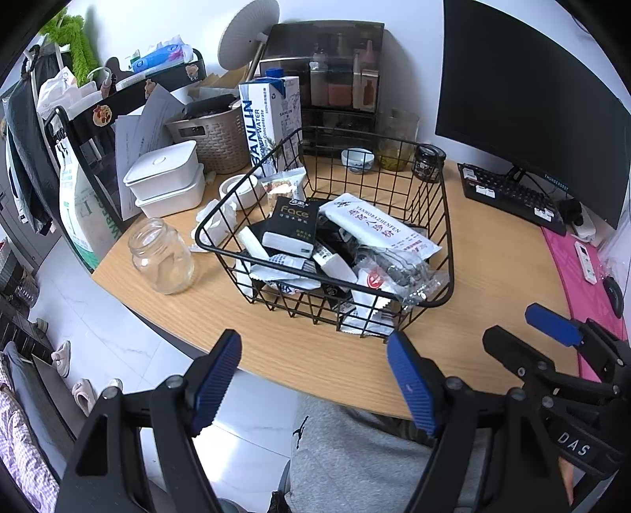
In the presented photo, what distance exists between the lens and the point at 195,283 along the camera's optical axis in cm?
31.7

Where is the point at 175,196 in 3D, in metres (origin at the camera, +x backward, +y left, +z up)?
(-0.360, 0.244, 0.123)

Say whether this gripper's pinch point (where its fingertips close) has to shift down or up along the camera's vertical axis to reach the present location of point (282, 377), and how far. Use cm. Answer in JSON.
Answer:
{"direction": "down", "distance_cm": 8.6}

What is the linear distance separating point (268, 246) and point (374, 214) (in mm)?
119

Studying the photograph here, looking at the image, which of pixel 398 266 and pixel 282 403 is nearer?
pixel 398 266

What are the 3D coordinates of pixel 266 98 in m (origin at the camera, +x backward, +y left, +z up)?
(-0.296, 0.073, 0.254)

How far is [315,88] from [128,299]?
0.51 meters

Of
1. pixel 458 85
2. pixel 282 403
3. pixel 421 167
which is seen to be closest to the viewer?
pixel 458 85

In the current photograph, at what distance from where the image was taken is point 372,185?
0.41 metres

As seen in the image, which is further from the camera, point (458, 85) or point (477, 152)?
point (477, 152)

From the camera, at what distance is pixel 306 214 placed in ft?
0.80

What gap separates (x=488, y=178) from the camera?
15.51 inches

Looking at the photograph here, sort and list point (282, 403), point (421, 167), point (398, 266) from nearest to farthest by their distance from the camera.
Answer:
point (398, 266) < point (421, 167) < point (282, 403)

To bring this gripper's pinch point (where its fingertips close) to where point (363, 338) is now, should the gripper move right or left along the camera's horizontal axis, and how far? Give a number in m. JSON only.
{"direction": "right", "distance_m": 0.055}

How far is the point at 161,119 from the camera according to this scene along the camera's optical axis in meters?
0.35

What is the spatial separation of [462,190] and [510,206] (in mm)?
110

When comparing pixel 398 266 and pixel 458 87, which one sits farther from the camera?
pixel 458 87

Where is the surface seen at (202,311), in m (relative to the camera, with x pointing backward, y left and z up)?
(-0.294, 0.149, -0.060)

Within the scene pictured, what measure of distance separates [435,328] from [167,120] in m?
0.60

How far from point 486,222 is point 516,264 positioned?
94mm

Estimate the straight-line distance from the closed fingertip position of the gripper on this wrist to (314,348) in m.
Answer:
0.14

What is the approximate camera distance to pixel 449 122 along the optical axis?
347 millimetres

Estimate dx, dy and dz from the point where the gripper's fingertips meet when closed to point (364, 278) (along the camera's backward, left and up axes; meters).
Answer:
(-0.115, -0.052, 0.023)

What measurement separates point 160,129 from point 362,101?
1.355 ft

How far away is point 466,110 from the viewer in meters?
0.31

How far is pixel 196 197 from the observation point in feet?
1.28

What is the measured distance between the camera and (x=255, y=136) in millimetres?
356
